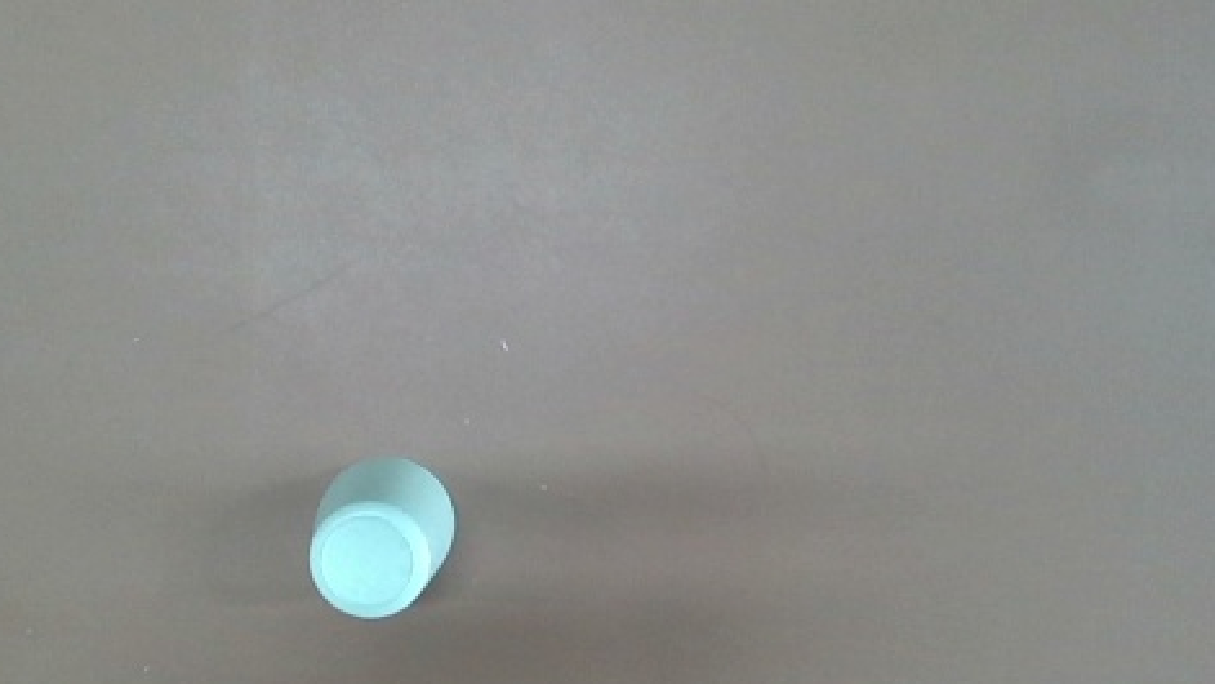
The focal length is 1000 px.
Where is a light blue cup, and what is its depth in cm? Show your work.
Location: (383, 538)
Edge pixels: (320, 508), (438, 567)
Span in pixels = sqrt((438 - 320)^2 + (567 - 508)^2) = 132 px
Actual span ≈ 6.2 cm
Distance = focal length * actual span / span in pixels = 1000 * 6.2 / 132 = 47.0 cm
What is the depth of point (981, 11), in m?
0.513
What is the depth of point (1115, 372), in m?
0.537
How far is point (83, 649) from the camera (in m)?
0.554
